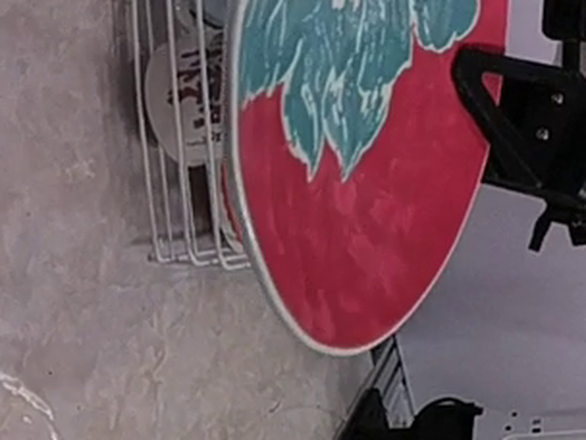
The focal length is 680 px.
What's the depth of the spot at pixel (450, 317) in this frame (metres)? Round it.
It's 0.86 m away.
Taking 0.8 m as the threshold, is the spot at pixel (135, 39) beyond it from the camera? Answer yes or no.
no
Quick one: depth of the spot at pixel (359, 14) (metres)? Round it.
Around 0.23 m.
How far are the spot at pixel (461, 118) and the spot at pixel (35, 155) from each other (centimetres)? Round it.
25 cm or so.
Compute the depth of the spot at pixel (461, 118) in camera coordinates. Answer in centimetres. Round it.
32 cm.
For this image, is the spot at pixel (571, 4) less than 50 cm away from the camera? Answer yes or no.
yes
